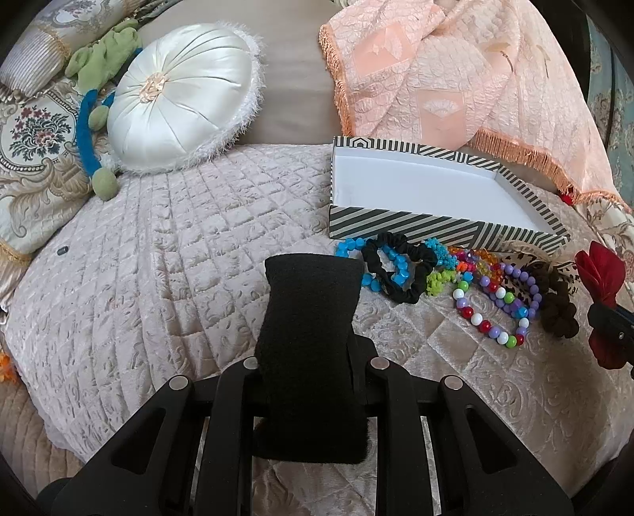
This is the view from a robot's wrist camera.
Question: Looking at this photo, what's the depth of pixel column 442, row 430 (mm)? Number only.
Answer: 55

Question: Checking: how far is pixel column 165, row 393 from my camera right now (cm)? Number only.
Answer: 6.2

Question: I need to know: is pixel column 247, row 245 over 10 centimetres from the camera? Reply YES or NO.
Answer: YES.

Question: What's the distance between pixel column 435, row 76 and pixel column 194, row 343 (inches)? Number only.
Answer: 22.5

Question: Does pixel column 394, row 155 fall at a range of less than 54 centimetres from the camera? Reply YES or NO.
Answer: YES.

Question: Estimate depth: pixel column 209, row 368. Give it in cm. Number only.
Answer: 13.4

